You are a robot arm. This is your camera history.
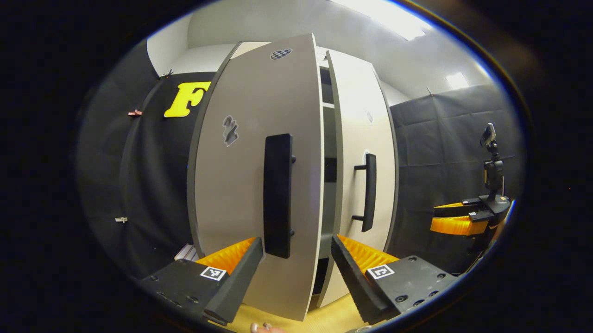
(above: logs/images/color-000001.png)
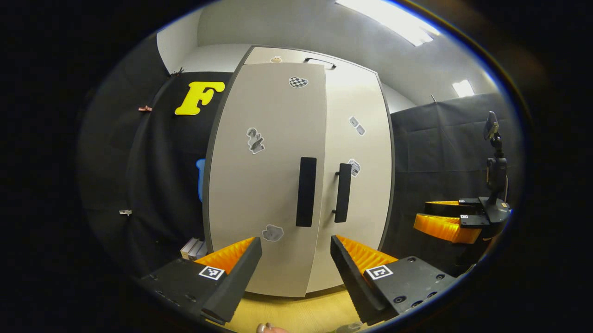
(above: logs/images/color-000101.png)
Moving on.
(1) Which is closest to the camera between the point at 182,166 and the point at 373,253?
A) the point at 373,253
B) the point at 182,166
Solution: A
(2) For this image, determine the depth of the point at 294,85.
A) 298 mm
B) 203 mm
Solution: A
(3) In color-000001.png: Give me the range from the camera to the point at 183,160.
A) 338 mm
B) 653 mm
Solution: B
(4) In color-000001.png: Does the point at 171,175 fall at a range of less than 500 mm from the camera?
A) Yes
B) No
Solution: B
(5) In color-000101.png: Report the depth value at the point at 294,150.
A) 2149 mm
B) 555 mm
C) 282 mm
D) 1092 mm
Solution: C
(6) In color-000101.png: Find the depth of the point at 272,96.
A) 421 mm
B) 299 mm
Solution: B
